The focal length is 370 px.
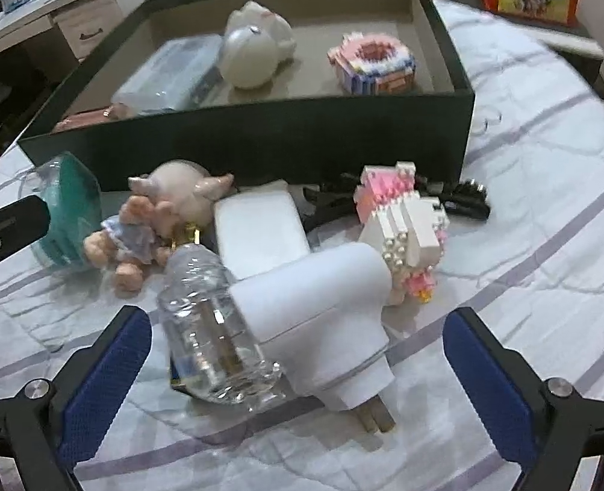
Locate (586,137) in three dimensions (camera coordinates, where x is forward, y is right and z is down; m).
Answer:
(0.183, 0.187, -0.065)

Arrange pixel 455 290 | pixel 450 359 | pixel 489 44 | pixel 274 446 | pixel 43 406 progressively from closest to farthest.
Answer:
pixel 43 406 < pixel 450 359 < pixel 274 446 < pixel 455 290 < pixel 489 44

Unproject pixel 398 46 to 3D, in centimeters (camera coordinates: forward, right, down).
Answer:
(22.1, 6.7, -13.4)

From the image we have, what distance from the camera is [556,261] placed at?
0.15 meters

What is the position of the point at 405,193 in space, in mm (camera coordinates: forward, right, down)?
(139, 40, -20)

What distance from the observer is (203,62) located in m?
0.25

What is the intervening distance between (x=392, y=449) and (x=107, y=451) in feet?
0.40

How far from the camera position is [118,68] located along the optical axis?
29.3 centimetres

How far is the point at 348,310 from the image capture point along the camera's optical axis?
117mm

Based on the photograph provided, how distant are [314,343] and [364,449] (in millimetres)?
52

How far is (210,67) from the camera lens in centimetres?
25.6

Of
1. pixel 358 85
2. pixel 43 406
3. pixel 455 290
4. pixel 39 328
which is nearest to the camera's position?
pixel 43 406

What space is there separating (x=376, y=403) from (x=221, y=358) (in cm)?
5.4

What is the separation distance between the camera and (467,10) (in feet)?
0.96

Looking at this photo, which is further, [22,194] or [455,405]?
[22,194]

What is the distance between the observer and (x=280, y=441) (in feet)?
0.42

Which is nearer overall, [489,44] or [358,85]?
[358,85]

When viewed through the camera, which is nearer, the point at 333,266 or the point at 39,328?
the point at 333,266

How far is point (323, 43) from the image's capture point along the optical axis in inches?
11.24

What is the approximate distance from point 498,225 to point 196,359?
5.79 inches

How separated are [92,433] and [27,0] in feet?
7.67

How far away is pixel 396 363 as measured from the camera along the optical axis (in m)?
0.14

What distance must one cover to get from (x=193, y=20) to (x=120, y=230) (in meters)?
0.28
